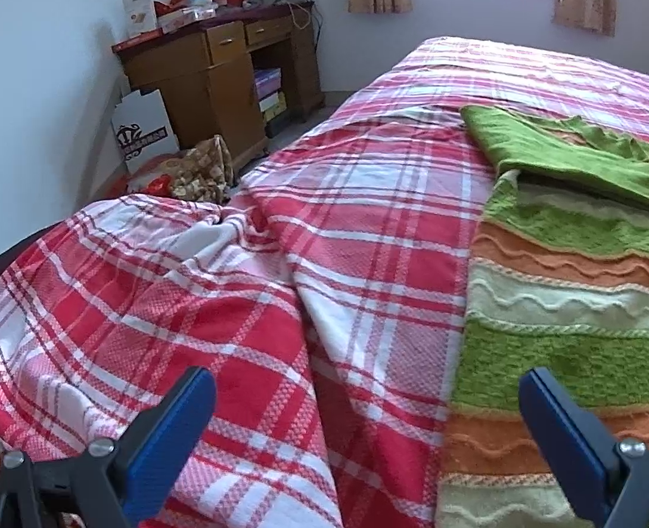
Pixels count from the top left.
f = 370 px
Along the viewing axis, the red plaid bed cover at [345, 217] lies beyond the knitted sweater at [613, 336] by 4.4 inches.
The distance from the camera to the point at [433, 235] is 9.7 inches.
From the camera's viewpoint, the closer of the point at [484, 361] and the point at [299, 196] is the point at [484, 361].
From the lens, the wooden desk at [220, 74] is about 54.0 inches away.
Of the point at [298, 453] and the point at [414, 317], the camera is closer to the point at [298, 453].
Of the point at [207, 110] and the point at [193, 336], nearest the camera position is the point at [193, 336].
The distance of the knitted sweater at [613, 336] from the red plaid bed cover at [345, 217] is about 8.1 inches.
